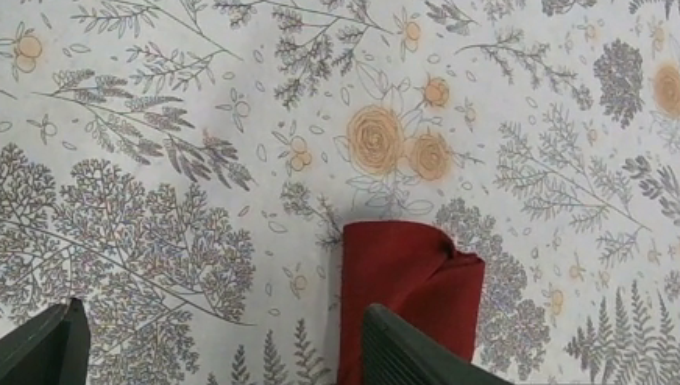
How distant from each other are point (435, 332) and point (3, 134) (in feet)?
0.81

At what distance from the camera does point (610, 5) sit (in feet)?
1.70

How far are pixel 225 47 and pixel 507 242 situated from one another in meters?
0.22

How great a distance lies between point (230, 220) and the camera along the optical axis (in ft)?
1.08

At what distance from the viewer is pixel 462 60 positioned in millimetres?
429

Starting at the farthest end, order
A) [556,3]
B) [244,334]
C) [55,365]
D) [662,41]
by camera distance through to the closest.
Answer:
1. [662,41]
2. [556,3]
3. [244,334]
4. [55,365]

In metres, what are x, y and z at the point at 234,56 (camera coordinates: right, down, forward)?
(-0.054, -0.068, 0.336)

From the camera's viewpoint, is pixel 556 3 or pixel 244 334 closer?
pixel 244 334

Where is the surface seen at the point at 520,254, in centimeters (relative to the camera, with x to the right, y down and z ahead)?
(11.2, 4.0, 44.9)

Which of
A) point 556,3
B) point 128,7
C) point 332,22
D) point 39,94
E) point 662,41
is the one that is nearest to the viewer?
point 39,94

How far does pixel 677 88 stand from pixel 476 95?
0.706 ft

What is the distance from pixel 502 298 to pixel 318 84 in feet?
0.60

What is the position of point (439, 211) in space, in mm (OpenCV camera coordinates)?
(56, 11, 410)

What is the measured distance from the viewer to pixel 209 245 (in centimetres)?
32.1

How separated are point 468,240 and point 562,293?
0.09 m

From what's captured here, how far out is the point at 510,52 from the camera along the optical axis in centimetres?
45.5

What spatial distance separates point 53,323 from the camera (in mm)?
118

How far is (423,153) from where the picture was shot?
1.331ft

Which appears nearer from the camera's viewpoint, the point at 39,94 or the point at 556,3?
the point at 39,94

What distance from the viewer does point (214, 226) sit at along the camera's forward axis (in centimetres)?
32.3

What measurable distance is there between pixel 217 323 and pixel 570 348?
264 millimetres

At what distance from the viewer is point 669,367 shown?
1.768 feet

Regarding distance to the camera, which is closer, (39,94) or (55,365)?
(55,365)
